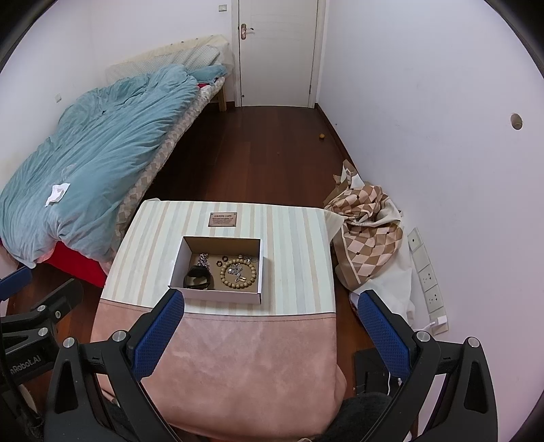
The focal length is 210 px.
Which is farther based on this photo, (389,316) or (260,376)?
(260,376)

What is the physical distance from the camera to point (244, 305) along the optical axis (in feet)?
1.36

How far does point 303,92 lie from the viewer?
6.547 ft

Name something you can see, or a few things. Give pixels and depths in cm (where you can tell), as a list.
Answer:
- wooden bead bracelet (239, 270)
- blue duvet (94, 146)
- white cardboard box (217, 294): 37.5 cm
- black watch-like band (198, 276)
- small table (299, 238): 51.8 cm
- silver chain (203, 258)

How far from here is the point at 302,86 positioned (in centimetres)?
192.3

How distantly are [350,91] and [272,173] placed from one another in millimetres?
878

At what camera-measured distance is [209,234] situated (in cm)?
51.8

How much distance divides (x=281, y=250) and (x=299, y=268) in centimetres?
6.2

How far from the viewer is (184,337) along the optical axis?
364 millimetres

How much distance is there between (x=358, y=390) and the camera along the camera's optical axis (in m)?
0.59

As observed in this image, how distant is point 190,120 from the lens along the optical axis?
41.67 inches

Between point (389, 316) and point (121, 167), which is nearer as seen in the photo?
point (389, 316)

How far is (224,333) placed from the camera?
1.234 feet

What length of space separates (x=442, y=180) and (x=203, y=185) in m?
1.28

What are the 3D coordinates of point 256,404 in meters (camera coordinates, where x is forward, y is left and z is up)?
(0.290, 0.026, -0.320)

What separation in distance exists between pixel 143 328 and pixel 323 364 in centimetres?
38.1

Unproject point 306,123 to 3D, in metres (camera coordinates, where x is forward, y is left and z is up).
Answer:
(1.874, -0.358, 1.071)

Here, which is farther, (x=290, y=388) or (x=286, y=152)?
(x=286, y=152)
